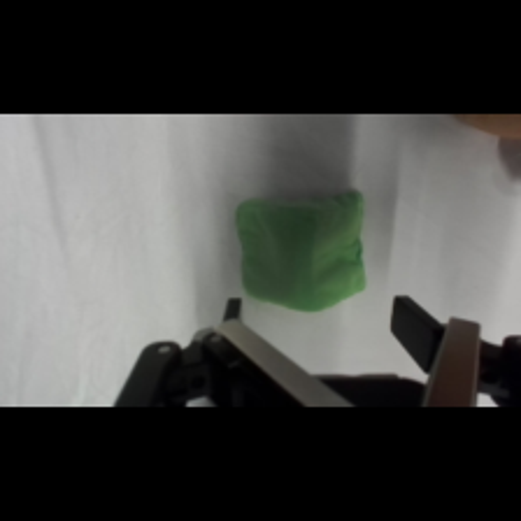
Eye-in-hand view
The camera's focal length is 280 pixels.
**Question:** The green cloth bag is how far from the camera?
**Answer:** about 193mm

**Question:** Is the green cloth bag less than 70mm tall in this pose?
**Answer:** yep

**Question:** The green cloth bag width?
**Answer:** about 91mm

